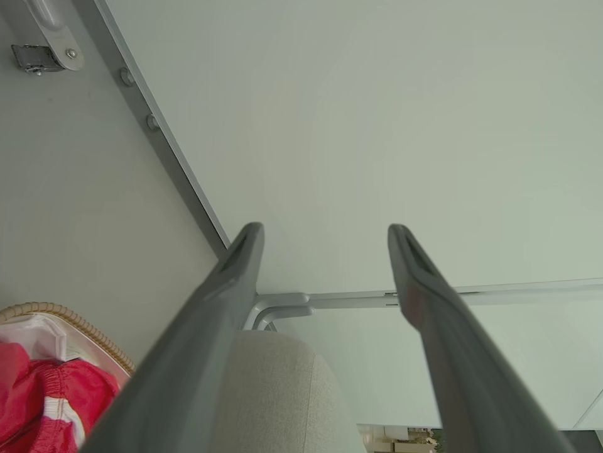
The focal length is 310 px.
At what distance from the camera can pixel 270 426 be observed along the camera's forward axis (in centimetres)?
53.0

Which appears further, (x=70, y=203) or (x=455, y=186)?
(x=455, y=186)

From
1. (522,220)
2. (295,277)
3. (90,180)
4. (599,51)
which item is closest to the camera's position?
(599,51)

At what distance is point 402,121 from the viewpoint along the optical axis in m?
0.549

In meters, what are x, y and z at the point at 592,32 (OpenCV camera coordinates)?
(0.434, -0.290, 0.399)

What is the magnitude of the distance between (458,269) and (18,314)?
836 mm

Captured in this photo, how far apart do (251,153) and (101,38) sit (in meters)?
0.362

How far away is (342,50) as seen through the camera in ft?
1.604

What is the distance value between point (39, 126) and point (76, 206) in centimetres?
13.5

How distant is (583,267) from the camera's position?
0.694 metres

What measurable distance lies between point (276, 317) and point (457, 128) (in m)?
0.769

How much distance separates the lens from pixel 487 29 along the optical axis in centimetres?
42.9

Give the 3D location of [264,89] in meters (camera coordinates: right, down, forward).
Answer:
(-0.068, -0.252, 0.554)

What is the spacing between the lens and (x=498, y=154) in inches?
21.77

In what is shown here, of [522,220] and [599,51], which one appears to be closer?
[599,51]

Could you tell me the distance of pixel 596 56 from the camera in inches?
16.42

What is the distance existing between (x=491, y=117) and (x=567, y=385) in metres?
1.122

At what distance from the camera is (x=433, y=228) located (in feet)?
2.297

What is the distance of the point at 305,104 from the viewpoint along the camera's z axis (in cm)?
56.0

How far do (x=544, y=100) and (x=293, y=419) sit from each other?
2.299 ft

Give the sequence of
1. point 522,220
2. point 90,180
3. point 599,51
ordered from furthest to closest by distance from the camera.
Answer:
point 522,220
point 90,180
point 599,51

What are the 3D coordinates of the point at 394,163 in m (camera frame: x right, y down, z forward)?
(0.192, -0.129, 0.610)

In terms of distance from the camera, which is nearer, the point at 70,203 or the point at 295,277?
the point at 70,203
